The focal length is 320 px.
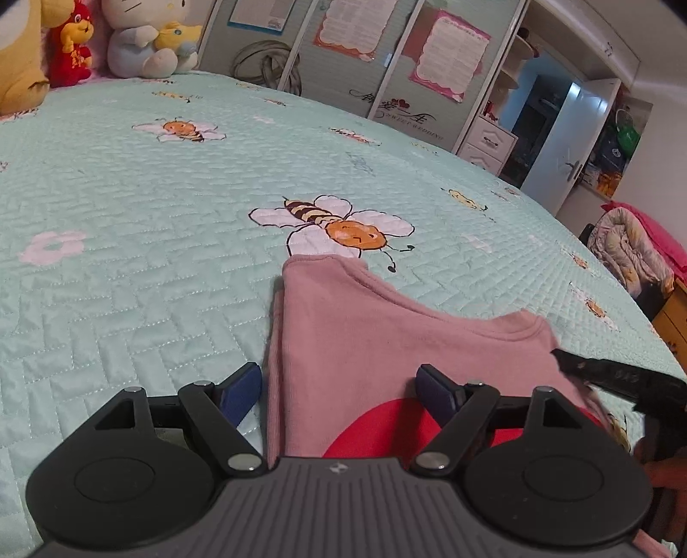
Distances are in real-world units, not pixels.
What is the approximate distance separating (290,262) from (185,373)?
104 mm

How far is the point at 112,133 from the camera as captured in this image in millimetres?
326

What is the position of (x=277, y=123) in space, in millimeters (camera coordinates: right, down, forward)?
(-132, -365, 622)

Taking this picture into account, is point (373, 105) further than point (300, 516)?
Yes

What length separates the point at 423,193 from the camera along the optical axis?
547 millimetres

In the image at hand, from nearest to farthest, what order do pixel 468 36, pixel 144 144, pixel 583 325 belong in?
pixel 144 144
pixel 583 325
pixel 468 36

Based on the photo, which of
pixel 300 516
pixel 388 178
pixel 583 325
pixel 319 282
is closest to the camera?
pixel 300 516

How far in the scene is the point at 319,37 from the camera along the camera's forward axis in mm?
1727

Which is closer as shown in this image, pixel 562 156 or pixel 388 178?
pixel 388 178

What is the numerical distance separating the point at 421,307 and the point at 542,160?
11.624ft

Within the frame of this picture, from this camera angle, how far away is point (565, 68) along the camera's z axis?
207.2 cm

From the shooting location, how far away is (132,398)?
78 mm

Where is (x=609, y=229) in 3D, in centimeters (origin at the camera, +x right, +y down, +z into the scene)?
(155.6, -35.0, 131.8)

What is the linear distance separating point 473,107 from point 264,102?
187.5 centimetres

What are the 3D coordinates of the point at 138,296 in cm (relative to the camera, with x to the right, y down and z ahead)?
(-11.4, 0.3, 15.8)

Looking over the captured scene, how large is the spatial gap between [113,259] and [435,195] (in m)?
0.545

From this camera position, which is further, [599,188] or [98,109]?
[599,188]

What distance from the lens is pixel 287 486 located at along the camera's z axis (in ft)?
0.184

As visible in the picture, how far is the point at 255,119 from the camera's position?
585mm

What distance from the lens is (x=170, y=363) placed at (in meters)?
0.137

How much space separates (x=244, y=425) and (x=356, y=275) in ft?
0.422

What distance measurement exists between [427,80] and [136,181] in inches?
90.63

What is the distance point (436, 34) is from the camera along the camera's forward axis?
1.645 meters
